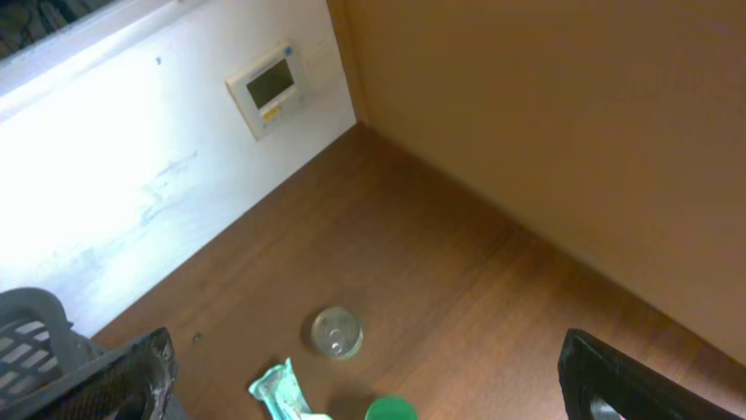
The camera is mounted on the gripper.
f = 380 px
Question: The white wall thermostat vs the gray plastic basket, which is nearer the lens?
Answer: the gray plastic basket

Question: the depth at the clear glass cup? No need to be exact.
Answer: 572mm

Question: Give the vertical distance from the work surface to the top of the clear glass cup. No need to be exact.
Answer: 32mm

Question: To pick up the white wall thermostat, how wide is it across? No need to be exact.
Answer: 128mm

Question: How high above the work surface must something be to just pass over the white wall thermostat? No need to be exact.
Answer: 256mm

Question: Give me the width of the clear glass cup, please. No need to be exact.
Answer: 77mm

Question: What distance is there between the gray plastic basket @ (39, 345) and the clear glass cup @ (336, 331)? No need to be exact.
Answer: 361mm

